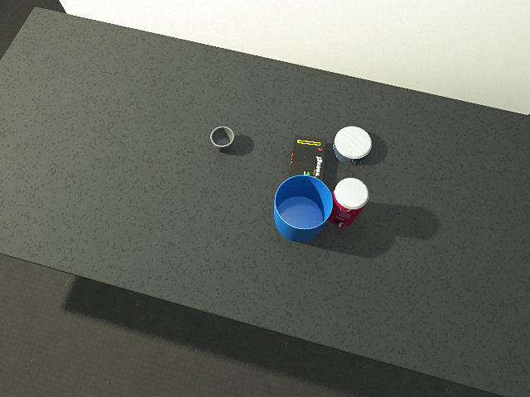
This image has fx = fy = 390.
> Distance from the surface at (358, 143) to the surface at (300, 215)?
21.3 centimeters
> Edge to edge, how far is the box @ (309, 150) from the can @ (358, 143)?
1.9 centimeters
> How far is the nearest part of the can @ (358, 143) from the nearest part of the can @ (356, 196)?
8.9 centimeters
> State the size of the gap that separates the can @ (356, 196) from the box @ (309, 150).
3.4 centimeters
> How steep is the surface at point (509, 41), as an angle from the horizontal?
90°
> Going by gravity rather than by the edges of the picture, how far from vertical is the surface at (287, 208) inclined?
90°
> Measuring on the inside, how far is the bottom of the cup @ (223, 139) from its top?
4.0 centimeters
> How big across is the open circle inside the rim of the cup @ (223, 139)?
4.7 centimeters
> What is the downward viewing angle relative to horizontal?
69°
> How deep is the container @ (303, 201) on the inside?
10.4 centimeters
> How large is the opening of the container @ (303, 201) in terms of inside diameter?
11.0 centimeters
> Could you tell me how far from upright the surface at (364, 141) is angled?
90°
